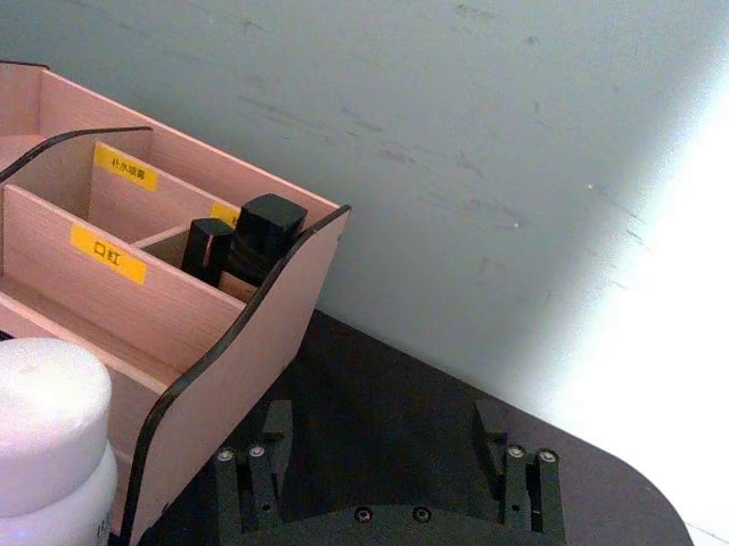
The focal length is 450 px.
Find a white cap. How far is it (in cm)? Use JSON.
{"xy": [54, 383], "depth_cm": 10.4}
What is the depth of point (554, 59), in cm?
33.1
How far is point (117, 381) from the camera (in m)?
0.188
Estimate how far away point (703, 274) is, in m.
0.355
